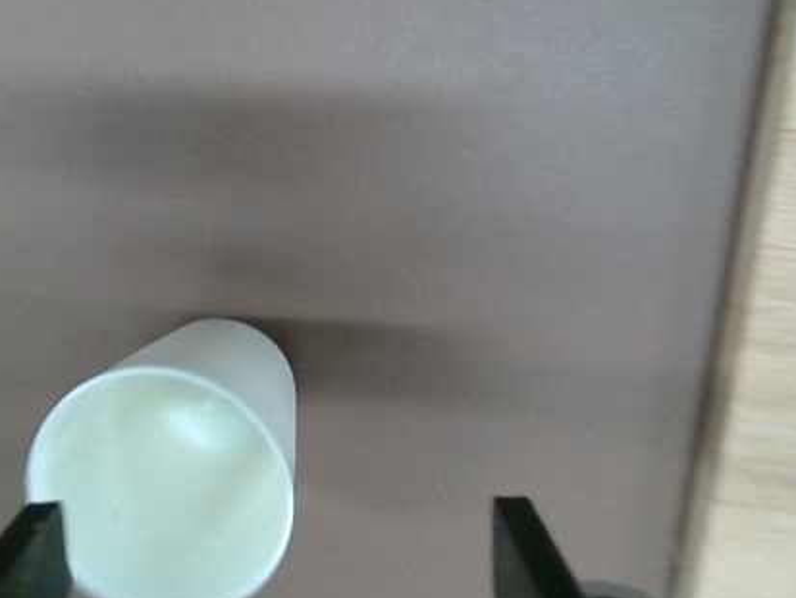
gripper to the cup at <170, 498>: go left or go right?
left

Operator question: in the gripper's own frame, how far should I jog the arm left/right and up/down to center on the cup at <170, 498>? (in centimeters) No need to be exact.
4 cm to the left, 4 cm down

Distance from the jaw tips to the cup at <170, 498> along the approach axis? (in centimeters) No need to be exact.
9 cm

